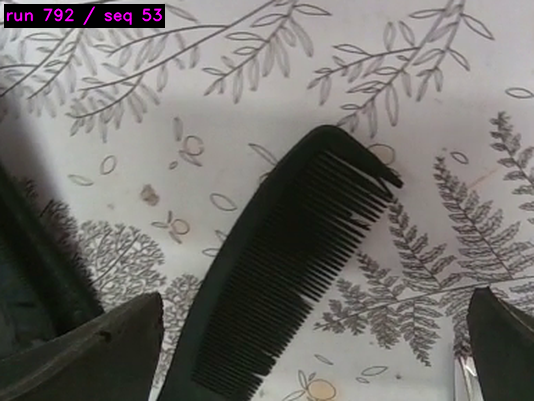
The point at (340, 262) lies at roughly 17.0 cm from the camera.
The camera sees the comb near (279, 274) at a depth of 17.6 cm.
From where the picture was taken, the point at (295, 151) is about 15.9 cm away.
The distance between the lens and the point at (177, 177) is 17.4 cm.
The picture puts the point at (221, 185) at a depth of 17.2 cm.
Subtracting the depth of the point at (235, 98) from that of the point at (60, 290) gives 2.9 cm.
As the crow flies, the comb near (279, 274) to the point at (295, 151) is 4.2 cm.
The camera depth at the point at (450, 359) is 17.4 cm.
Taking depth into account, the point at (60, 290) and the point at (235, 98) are 8.9 cm apart.
